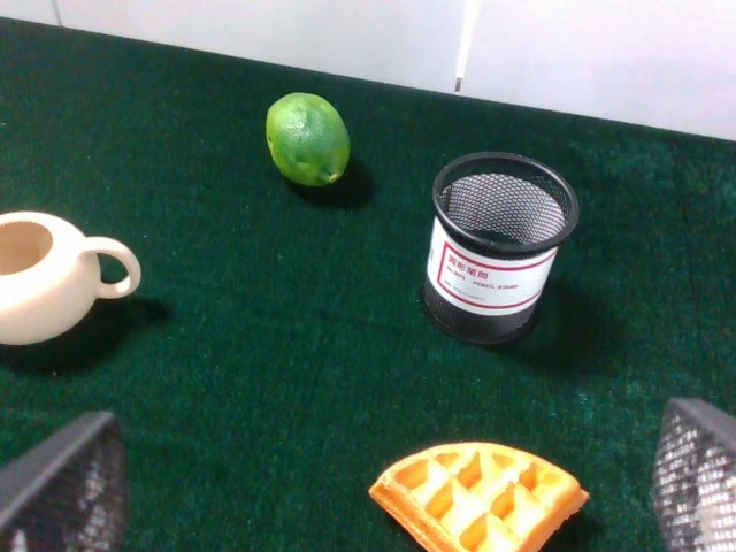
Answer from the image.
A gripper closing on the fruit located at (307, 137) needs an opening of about 6.3 cm.
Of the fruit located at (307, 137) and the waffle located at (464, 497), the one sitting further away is the fruit.
